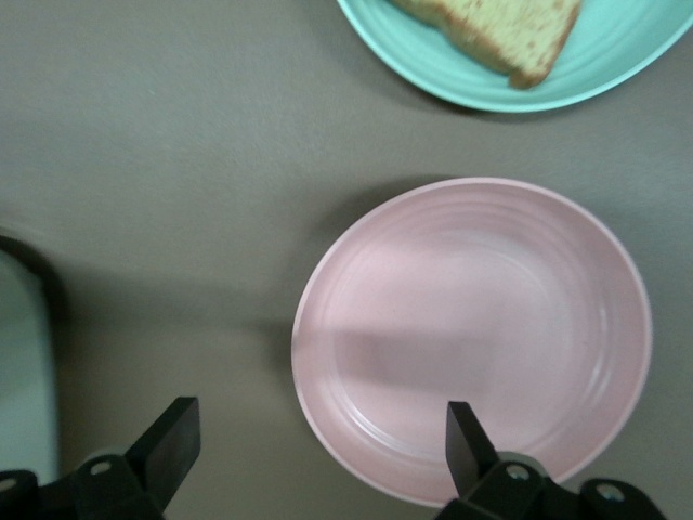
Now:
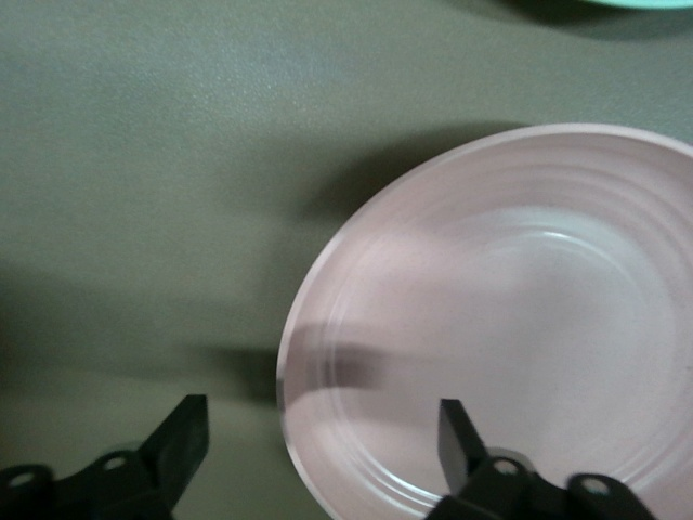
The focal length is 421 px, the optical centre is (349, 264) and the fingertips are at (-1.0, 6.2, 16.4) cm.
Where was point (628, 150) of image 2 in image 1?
[521, 194]
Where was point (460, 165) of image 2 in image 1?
[413, 201]
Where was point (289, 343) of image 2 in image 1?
[300, 322]
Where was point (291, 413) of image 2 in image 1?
[300, 370]
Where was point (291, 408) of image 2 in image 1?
[300, 366]
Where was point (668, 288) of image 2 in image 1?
[564, 287]
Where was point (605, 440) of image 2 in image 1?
[531, 400]
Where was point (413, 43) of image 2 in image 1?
[377, 128]
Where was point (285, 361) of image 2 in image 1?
[297, 334]
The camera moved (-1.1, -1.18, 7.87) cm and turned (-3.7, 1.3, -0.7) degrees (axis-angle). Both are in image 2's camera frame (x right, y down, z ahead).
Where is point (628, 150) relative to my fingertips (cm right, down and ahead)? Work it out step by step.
In image 1: (521, 194)
Lens distortion: small
With the camera's turn undone = (521, 194) rotated by (3.7, -1.3, 0.7) degrees = (513, 169)
Shift in x = 513 − 628 = -115 px
Pixels from centre = 513 − 349 = 164 px
Depth = (focal length × move right − pixels from centre × move ahead) ÷ shift = (421 × (-1.1) − 164 × 7.87) ÷ (-115) = (-463.1 − 1290.68) ÷ (-115) = -1753.78 ÷ (-115) = 15.3 cm
Right of the camera ≈ 10.3 cm
Down from the camera ≈ -4.2 cm
Offset = (right, down, depth) − fingertips = (10.3, -4.2, 15.3) − (-1.0, 6.2, 16.4) = (11.3, -10.4, -1.1) cm
Between the fingers? no
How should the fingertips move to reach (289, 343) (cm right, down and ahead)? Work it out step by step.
In image 1: (300, 322)
Lens distortion: small
With the camera's turn undone = (300, 322) rotated by (3.7, -1.3, 0.7) degrees = (290, 294)
Shift in y = 294 − 343 = -49 px
Pixels from centre = 294 − 264 = 30 px
Depth = (focal length × move down − pixels from centre × move ahead) ÷ shift = (421 × (-1.18) − 30 × 7.87) ÷ (-49) = (-496.78 − 236.1) ÷ (-49) = -732.88 ÷ (-49) = 15.0 cm
Right of the camera = (x − centre x) × depth ÷ focal length = (289 − 349) × 15.0 ÷ 421 = -2.1 cm
Down from the camera = (y − centre y) × depth ÷ focal length = (343 − 264) × 15.0 ÷ 421 = 2.8 cm
Offset = (right, down, depth) − fingertips = (-2.1, 2.8, 15.0) − (-1.0, 6.2, 16.4) = (-1.1, -3.4, -1.4) cm
Between the fingers? no
